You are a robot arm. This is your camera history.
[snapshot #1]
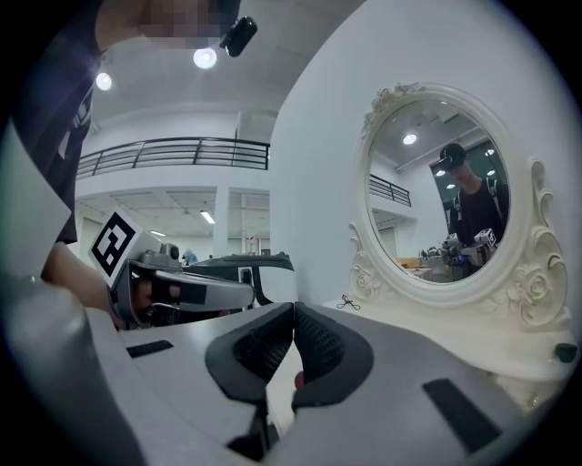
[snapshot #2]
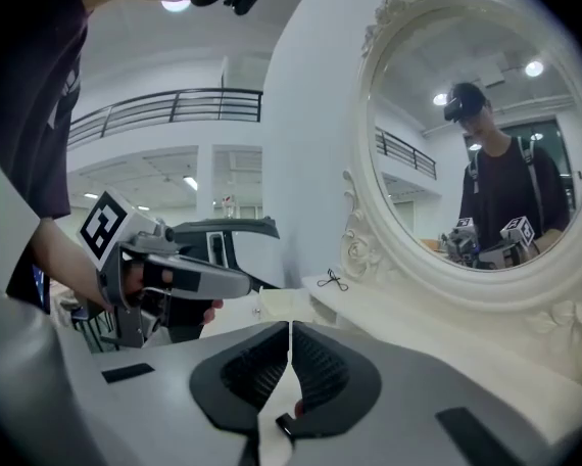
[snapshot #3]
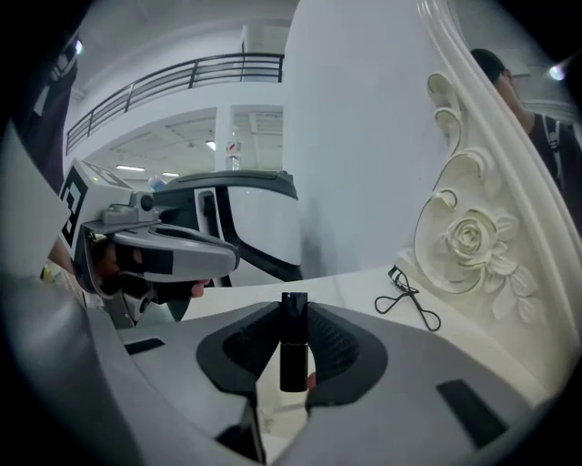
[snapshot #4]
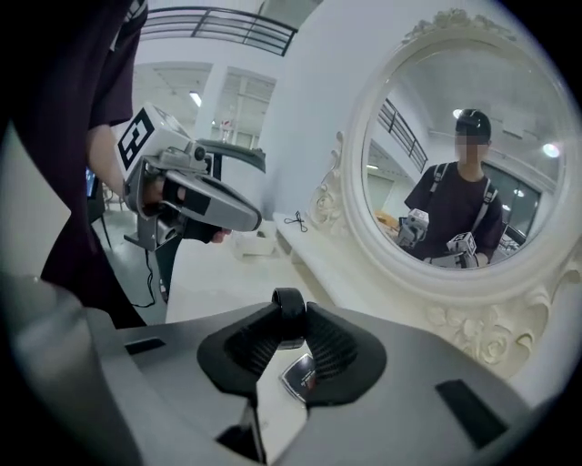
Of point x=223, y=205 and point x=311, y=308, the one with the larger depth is point x=223, y=205.
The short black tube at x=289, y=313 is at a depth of 10.2 cm.
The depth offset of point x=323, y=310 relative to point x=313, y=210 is -40.0 cm.
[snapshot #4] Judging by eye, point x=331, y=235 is 40.8 cm from the camera.
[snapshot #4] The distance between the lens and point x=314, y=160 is 54.6 cm.
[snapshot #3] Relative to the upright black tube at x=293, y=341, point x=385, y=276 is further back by 10.1 cm.
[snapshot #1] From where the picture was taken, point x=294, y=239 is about 130.8 cm away.
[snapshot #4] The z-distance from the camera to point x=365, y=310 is 22.2 cm.
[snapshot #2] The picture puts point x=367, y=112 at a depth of 35.3 cm.
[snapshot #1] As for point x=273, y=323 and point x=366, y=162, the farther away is point x=366, y=162.
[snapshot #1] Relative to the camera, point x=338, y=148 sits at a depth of 64.8 cm.
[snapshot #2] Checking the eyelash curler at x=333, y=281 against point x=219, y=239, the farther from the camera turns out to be point x=219, y=239.
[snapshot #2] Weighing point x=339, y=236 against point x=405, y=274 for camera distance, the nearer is point x=405, y=274.
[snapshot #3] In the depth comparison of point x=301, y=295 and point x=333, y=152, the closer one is point x=301, y=295.
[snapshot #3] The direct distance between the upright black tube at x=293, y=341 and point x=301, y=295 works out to 3.8 cm.
